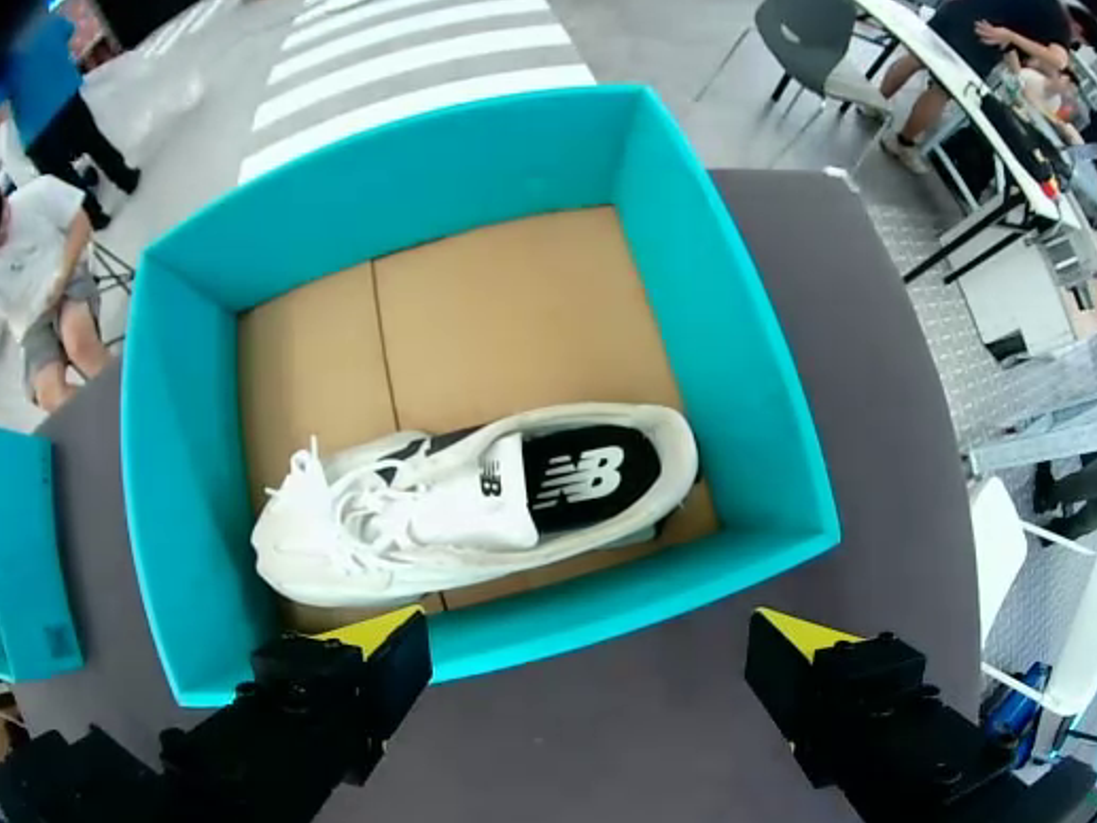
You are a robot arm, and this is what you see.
Is the shoe at x=406, y=516 more than 20 centimeters in width? Answer yes or no.
=> no
From where this photo was taken, how far away is the black insole at x=586, y=474?
=> 27.2 centimeters
Between the tongue at x=478, y=505 and the teal shoebox at x=416, y=181, which is at greater depth?
=> the teal shoebox
